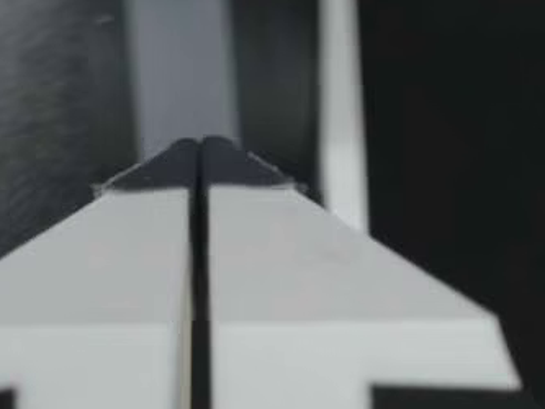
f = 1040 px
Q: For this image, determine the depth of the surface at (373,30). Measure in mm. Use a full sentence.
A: From the lens, the surface at (373,30) is about 262 millimeters away.
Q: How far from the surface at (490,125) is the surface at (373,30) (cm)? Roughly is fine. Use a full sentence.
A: As the crow flies, the surface at (373,30) to the surface at (490,125) is 4 centimeters.
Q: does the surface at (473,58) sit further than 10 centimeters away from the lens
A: Yes
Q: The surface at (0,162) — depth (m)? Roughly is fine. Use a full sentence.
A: In camera coordinates, the surface at (0,162) has a depth of 0.27 meters.
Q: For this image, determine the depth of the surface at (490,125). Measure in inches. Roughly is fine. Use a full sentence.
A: The distance between the lens and the surface at (490,125) is 10 inches.
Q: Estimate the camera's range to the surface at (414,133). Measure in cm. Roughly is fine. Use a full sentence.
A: Along the camera's viewing axis, the surface at (414,133) is 27 centimeters out.
